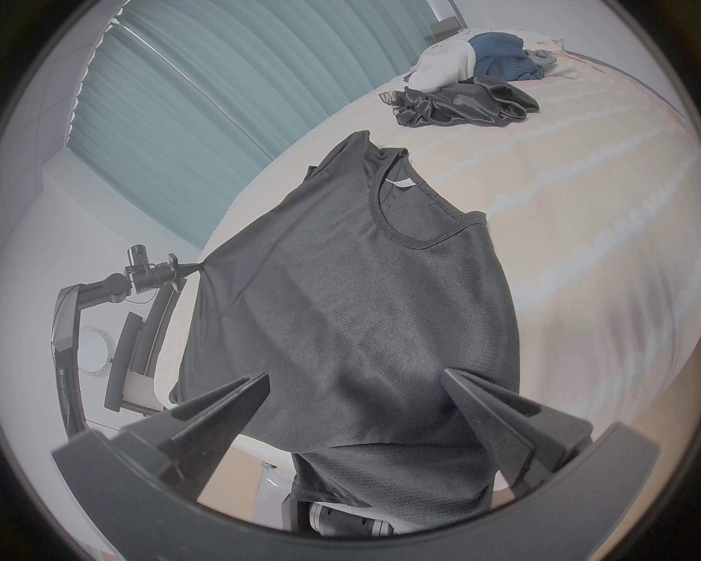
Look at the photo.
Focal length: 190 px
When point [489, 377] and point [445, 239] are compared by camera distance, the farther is point [445, 239].
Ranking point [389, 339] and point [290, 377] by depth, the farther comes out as point [290, 377].
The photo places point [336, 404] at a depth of 4.7 inches.
